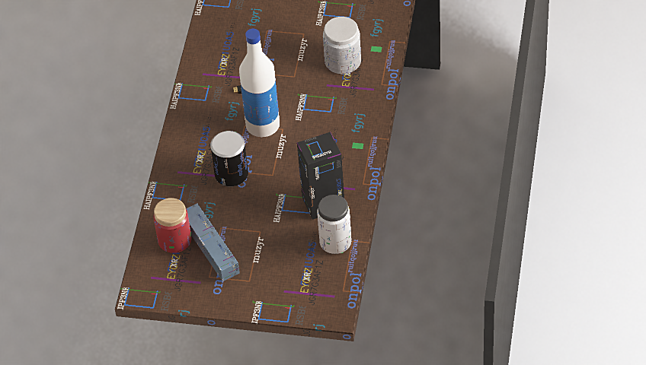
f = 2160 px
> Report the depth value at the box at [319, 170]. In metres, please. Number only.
4.53
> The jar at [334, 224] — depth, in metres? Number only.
4.51
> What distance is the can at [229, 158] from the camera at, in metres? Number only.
4.64
